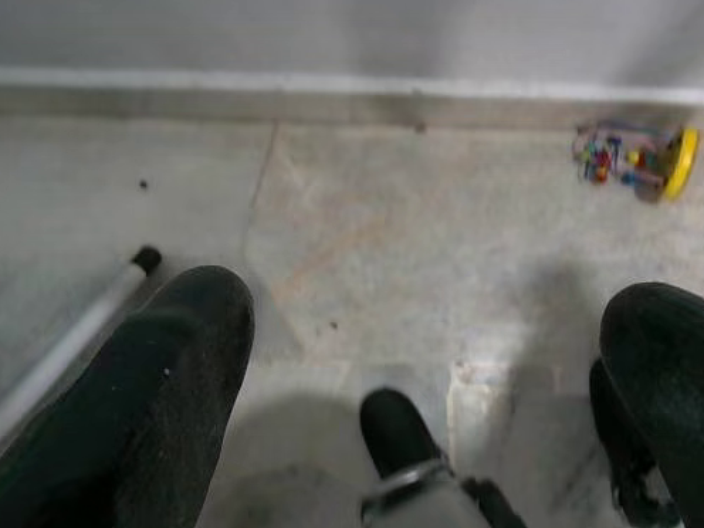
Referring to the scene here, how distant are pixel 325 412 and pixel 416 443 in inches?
4.40

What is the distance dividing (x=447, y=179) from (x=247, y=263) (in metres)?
0.260

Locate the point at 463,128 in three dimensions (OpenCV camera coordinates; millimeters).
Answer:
(139, -168, 701)

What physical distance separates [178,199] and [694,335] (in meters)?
0.687

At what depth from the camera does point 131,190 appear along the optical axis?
711 millimetres

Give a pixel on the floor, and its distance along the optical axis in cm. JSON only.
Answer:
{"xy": [400, 240], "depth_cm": 68.5}

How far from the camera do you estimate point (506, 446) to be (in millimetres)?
643

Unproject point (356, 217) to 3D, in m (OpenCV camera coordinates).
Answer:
(0.008, -0.056, 0.692)

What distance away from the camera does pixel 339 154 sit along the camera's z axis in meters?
0.704

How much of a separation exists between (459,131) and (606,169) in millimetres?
184

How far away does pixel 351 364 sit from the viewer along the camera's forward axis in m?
0.666

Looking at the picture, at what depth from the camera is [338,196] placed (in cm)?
69.7

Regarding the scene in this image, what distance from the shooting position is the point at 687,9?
476 mm

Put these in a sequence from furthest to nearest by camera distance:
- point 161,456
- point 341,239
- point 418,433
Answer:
point 341,239, point 418,433, point 161,456

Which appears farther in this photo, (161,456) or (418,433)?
(418,433)

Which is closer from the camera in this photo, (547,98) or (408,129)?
(547,98)

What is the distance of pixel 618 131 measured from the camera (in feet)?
2.215

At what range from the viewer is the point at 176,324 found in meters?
0.079
